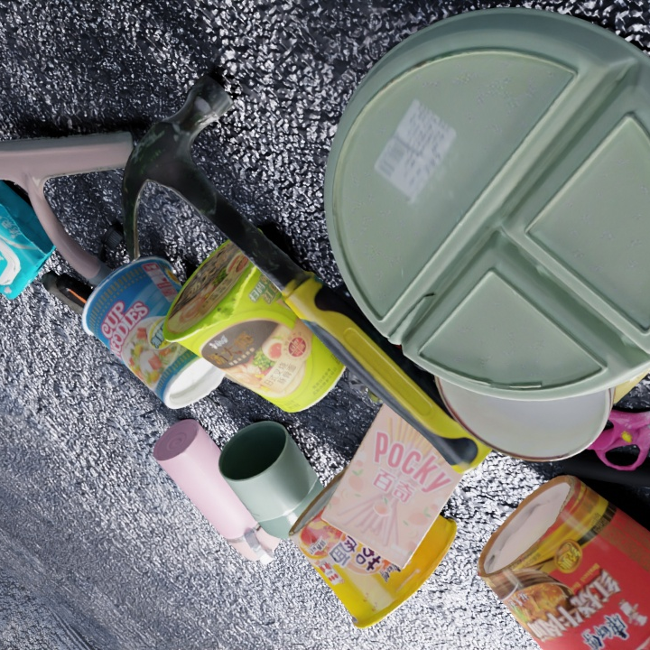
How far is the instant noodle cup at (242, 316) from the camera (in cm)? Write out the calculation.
Opposite edges: (187, 279), (314, 405)
Physical size across the line of sight ≈ 14.2 cm
Size in pixels = √((314 - 187)² + (405 - 279)²) = 179 px
Focal length ≈ 830 px
Distance from the camera = focal length · physical size / size in pixels = 830 · 14.2 / 179 = 65.8 cm
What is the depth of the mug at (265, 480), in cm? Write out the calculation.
Opposite edges: (238, 431), (300, 515)
Physical size across the line of sight ≈ 11.1 cm
Size in pixels = √((300 - 238)² + (515 - 431)²) = 104 px
Distance from the camera = focal length · physical size / size in pixels = 830 · 11.1 / 104 = 88.6 cm
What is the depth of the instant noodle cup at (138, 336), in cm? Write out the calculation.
Opposite edges: (104, 278), (220, 384)
Physical size across the line of sight ≈ 13.7 cm
Size in pixels = √((220 - 104)² + (384 - 278)²) = 157 px
Distance from the camera = focal length · physical size / size in pixels = 830 · 13.7 / 157 = 72.4 cm
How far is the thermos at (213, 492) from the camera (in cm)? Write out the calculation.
Opposite edges: (167, 429), (273, 557)
Physical size across the line of sight ≈ 19.9 cm
Size in pixels = √((273 - 167)² + (557 - 429)²) = 166 px
Distance from the camera = focal length · physical size / size in pixels = 830 · 19.9 / 166 = 99.5 cm
